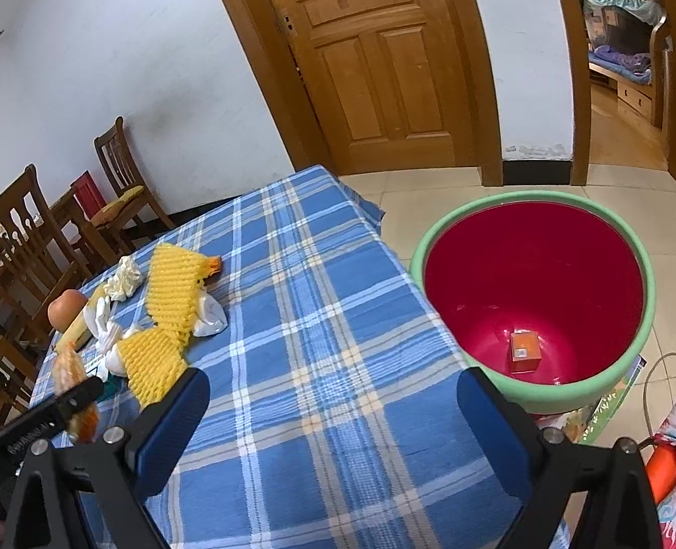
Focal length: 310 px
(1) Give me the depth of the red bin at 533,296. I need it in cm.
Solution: ~37.0 cm
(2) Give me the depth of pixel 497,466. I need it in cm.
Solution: ~6.9 cm
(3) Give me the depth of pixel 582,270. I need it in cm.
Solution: ~28.7 cm
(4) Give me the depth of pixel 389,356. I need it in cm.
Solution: ~19.4 cm
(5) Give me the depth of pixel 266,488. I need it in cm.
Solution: ~14.6 cm
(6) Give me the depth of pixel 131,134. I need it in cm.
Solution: ~146.6 cm
